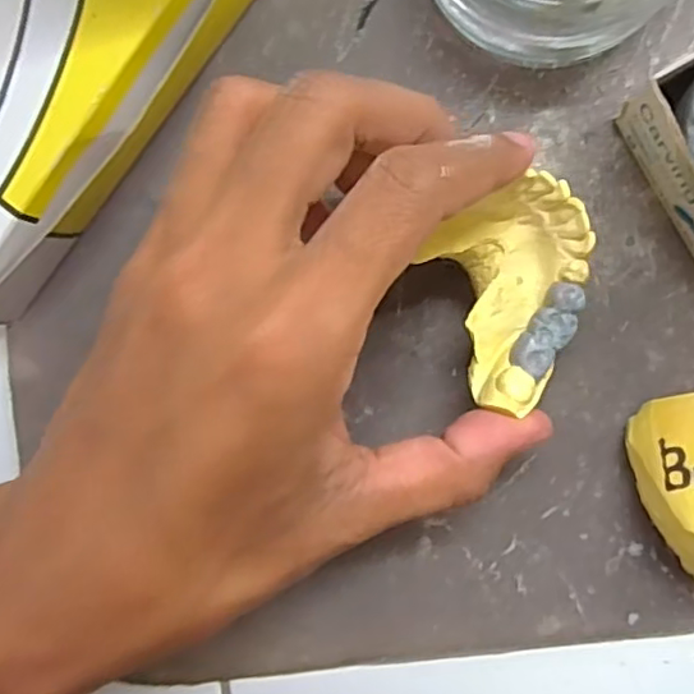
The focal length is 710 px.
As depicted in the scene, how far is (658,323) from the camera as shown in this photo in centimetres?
20.3

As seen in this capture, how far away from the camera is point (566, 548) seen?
209mm

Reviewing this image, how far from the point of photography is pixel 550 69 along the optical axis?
20.4cm

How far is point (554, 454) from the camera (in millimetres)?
208

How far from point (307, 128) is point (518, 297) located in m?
0.075

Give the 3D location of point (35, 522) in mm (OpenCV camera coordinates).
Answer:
(-68, 39, 159)

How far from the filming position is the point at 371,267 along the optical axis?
13.7cm

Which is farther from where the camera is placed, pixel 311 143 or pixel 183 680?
pixel 183 680

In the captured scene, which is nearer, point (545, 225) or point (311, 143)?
point (311, 143)

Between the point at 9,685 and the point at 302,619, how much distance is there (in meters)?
0.086

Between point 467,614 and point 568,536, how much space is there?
0.038 metres

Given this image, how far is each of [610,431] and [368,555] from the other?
81 millimetres

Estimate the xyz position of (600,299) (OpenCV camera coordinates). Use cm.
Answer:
(7.5, -1.4, 20.5)

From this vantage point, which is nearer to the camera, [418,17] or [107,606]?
[107,606]

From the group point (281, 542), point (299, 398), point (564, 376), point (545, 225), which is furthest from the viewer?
point (564, 376)

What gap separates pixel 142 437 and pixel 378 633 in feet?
0.369

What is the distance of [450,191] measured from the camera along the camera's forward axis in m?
0.143

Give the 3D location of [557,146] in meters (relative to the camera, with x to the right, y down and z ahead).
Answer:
(0.062, -0.059, 0.205)

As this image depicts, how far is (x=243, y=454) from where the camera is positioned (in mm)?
139

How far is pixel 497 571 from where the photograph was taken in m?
0.211

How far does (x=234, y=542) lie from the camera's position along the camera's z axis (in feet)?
0.497

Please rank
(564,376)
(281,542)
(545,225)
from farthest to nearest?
(564,376) > (545,225) > (281,542)

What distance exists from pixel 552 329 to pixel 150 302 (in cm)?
9.8
